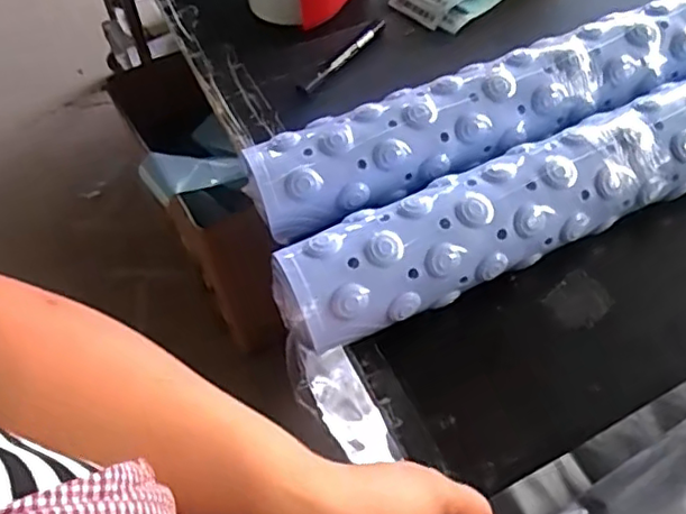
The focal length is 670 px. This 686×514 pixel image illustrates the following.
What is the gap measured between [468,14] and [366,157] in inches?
11.94

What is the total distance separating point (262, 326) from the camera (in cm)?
155.0

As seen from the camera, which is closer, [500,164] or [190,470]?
[190,470]

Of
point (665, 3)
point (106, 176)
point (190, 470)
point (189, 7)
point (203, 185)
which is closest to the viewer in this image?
point (190, 470)

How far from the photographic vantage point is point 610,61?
60.4 centimetres

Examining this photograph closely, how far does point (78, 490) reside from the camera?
234mm

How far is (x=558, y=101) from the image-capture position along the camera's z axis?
593mm

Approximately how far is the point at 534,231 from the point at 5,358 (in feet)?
1.220

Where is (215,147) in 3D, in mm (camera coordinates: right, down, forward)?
(-250, -215, 1315)

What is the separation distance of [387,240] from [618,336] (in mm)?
206

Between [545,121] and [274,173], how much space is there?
0.812 feet

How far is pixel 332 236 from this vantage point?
49.9 centimetres

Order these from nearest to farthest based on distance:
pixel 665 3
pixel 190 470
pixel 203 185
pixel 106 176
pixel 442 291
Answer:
1. pixel 190 470
2. pixel 442 291
3. pixel 665 3
4. pixel 203 185
5. pixel 106 176

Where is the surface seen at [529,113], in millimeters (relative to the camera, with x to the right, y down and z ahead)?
(165, -127, 588)

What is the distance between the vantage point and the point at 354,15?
30.08 inches

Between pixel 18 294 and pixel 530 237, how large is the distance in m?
0.359

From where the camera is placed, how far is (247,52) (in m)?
0.752

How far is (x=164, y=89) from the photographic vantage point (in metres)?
1.377

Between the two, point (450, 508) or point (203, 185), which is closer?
point (450, 508)

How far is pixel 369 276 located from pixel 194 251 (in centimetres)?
113.6

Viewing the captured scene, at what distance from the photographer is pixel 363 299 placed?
0.487 m

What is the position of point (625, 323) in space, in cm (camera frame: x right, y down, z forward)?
(22.6, 5.3, 53.8)

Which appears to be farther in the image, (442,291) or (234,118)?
(234,118)
